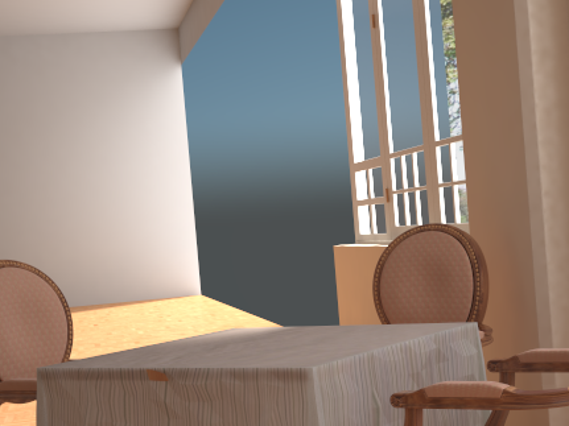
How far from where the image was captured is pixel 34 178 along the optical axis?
56.6ft

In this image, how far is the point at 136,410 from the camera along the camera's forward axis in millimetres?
2584

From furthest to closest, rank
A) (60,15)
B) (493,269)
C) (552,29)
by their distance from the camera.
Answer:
(60,15) → (493,269) → (552,29)

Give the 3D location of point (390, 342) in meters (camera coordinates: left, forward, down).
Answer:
(-0.24, 2.66, 0.30)

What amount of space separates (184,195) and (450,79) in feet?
40.4

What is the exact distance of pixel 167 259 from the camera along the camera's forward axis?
57.6ft

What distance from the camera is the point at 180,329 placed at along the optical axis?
11732 millimetres

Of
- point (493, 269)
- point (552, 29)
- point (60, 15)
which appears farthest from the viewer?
point (60, 15)

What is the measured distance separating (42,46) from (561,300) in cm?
1482

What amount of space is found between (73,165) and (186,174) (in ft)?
5.47

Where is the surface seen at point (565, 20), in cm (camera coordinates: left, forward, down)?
(-82, 342, -56)

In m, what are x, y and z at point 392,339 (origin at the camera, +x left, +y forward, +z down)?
(-0.25, 2.71, 0.30)

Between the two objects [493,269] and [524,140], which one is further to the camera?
[493,269]

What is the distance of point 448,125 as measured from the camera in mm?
5641

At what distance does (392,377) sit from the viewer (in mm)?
2563

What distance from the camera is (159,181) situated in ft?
57.7

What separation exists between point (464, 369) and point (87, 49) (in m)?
15.2

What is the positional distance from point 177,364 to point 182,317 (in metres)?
10.8

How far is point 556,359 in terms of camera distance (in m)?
2.68

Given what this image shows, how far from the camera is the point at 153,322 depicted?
12.9 m

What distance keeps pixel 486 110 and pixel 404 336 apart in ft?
3.93

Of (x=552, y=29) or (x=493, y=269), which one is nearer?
(x=552, y=29)
